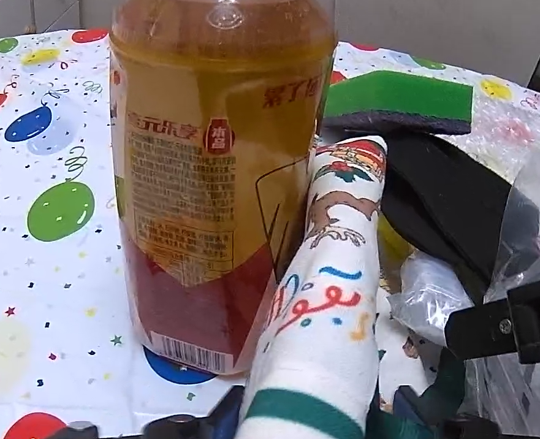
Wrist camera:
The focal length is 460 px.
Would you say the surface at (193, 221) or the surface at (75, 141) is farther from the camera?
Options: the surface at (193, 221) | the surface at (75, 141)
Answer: the surface at (75, 141)
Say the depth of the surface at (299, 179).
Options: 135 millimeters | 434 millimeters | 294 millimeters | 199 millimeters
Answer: 135 millimeters
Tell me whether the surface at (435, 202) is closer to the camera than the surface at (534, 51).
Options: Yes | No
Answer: Yes
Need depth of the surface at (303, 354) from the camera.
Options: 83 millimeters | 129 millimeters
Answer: 83 millimeters
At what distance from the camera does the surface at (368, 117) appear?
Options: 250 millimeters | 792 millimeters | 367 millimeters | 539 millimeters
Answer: 250 millimeters
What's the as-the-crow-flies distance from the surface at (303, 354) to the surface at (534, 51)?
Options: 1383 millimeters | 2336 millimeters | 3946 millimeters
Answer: 1383 millimeters
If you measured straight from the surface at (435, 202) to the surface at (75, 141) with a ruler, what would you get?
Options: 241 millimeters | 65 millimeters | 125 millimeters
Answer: 241 millimeters
